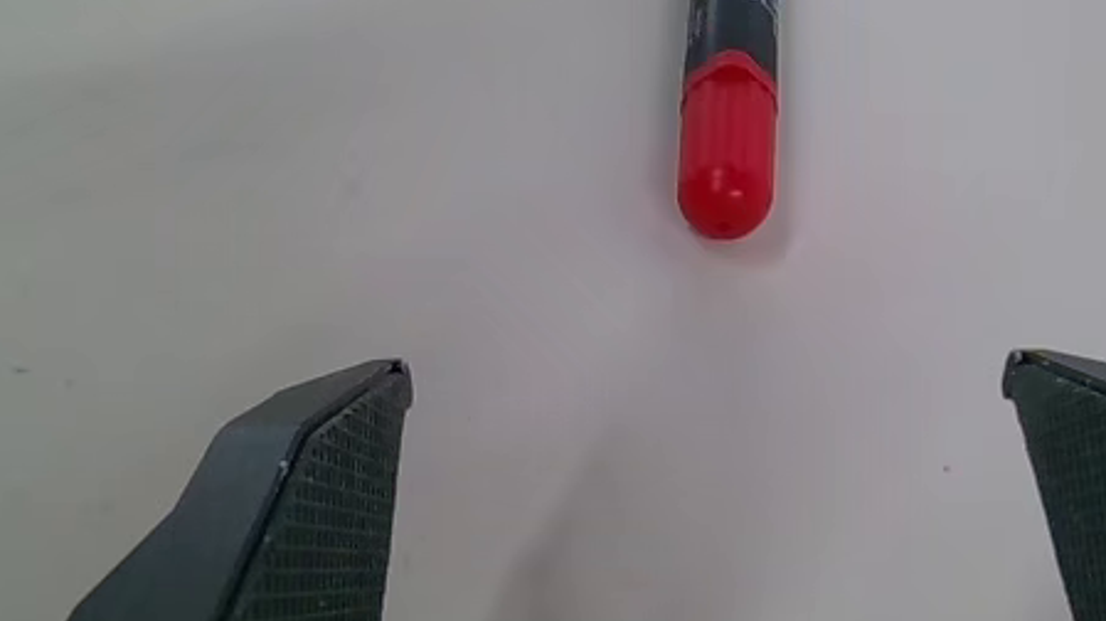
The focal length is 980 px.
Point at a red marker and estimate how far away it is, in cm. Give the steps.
Location: (730, 65)
Endpoints: (689, 29), (777, 32)
Size in pixels = √((777 - 689)² + (32 - 29)²) = 88 px
Real size ≈ 1.7 cm
Depth = focal length · real size / size in pixels = 980 · 1.7 / 88 = 18.9 cm
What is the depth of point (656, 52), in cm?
19.9
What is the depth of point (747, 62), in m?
0.176
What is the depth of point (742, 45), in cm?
18.0
